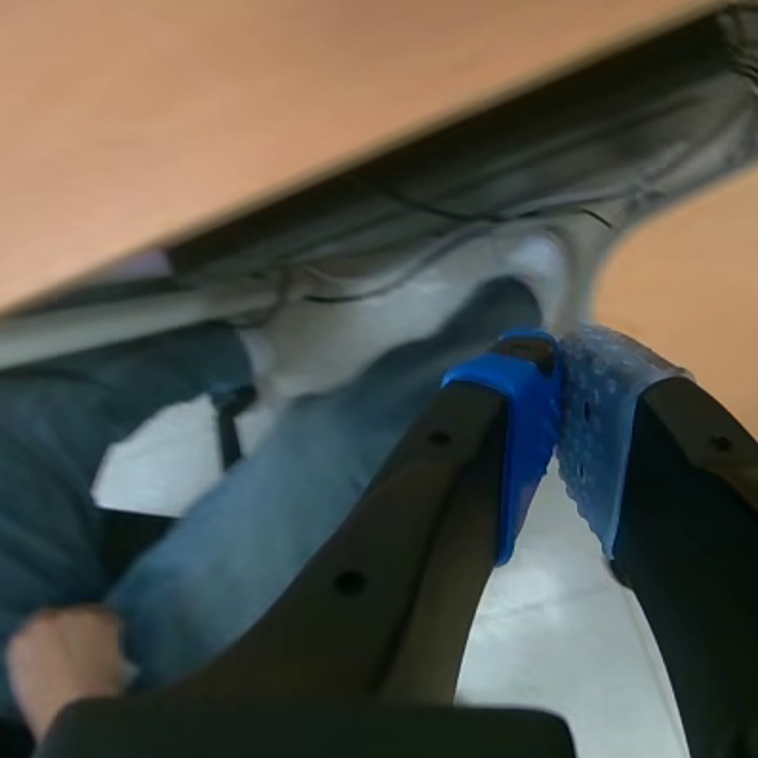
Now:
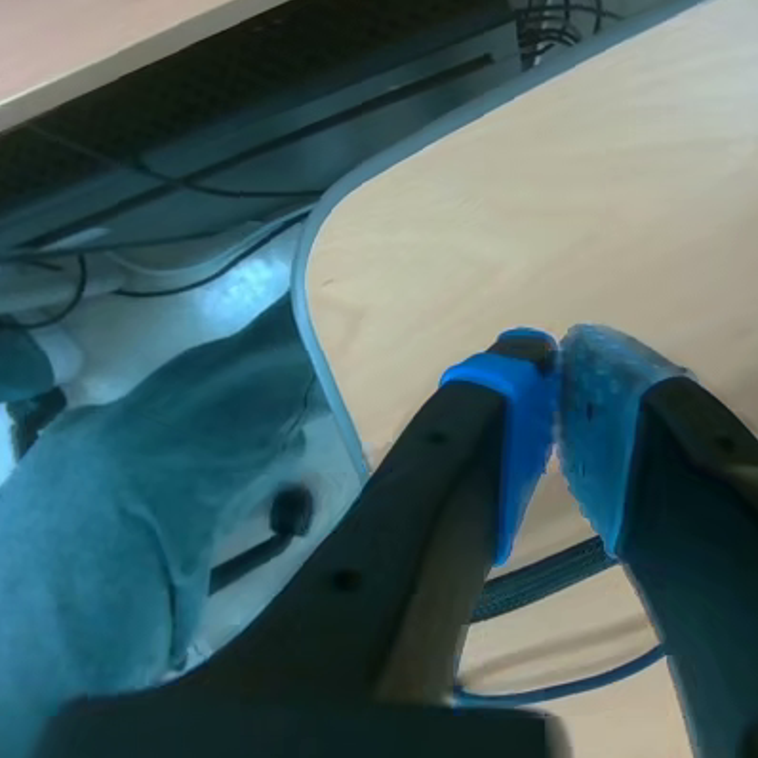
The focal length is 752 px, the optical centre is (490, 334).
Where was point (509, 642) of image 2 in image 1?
hidden
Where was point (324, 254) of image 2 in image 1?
[607, 279]
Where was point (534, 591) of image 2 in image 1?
out of view
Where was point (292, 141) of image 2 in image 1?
[512, 172]
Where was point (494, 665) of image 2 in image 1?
hidden
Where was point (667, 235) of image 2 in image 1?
out of view
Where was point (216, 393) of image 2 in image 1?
[422, 392]
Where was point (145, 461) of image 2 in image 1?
[368, 450]
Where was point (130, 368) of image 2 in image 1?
[314, 367]
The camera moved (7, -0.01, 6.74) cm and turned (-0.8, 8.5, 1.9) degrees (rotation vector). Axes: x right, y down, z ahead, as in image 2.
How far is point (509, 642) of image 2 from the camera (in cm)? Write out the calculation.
Same point in image 1: hidden, so can't triangulate
Depth ~ 33.6 cm
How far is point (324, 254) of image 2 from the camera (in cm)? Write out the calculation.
Same point in image 1: (607, 279)
Lens distortion: small
With the camera's turn undone = (607, 279) rotated by (0.8, -8.5, -1.9) degrees = (493, 267)
Disparity in x = 493 - 324 = 169 px
Pixels from centre = 493 - 490 = 3 px
Depth = (focal length * move right - pixels from centre * move ahead) / disparity = (752 * 7 - 3 * 6.74) / 169 = (5264 - 20.22) / 169 = 5243.78 / 169 = 31.0 cm
